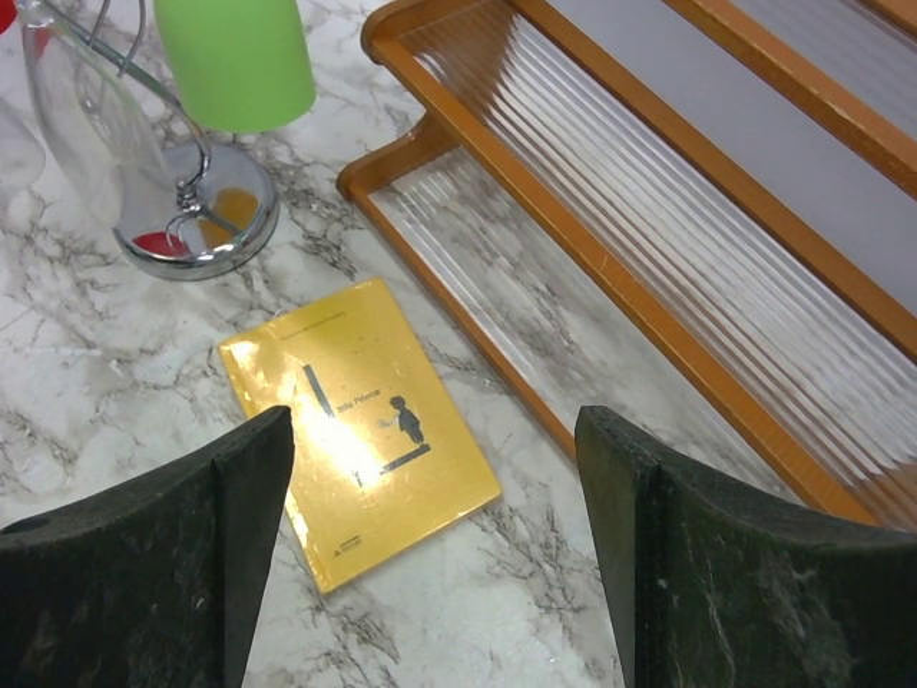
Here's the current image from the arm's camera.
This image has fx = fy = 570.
- the yellow book distance along gripper axis: 12.3 cm.
- the yellow book horizontal side vs hand: Left.
